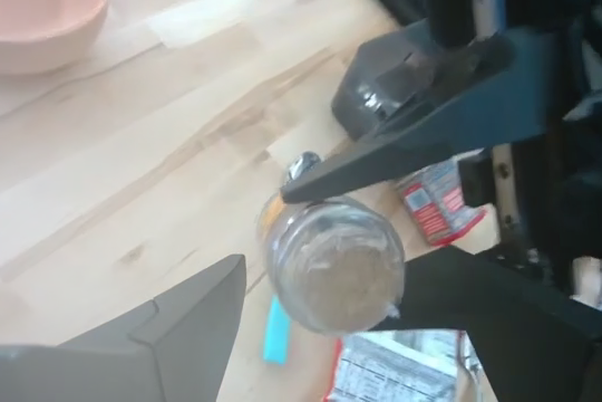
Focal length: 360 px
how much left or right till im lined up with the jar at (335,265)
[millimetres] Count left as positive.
+6

